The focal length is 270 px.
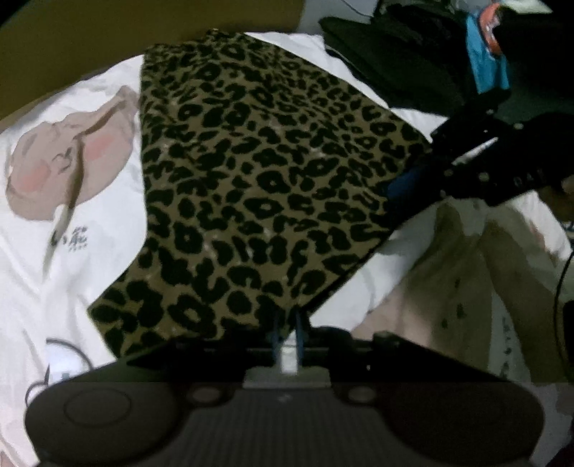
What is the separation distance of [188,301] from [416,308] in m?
0.185

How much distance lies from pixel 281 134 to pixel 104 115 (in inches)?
8.69

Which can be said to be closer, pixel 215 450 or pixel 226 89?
pixel 215 450

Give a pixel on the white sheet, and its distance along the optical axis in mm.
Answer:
(71, 162), 202 mm

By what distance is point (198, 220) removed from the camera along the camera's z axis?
0.204 m

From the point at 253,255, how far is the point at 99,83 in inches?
14.17

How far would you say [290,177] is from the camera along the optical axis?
0.245 metres

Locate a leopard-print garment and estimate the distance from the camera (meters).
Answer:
(250,180), 0.234 meters

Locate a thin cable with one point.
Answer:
[64, 345]

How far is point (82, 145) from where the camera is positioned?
21.6cm

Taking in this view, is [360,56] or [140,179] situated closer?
[140,179]

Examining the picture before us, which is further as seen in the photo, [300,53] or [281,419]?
[300,53]

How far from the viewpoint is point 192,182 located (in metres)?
0.215

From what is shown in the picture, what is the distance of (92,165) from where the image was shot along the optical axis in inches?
8.23

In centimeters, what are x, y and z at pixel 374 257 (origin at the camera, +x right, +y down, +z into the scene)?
(7.5, 0.6, 22.7)

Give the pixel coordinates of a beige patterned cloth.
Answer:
[466, 269]

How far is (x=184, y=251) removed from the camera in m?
0.192

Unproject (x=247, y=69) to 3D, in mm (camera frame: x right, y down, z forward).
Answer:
(-52, -231, 287)

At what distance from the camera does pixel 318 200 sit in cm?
24.1

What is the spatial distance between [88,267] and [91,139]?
0.157 m

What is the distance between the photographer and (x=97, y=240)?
0.182 meters
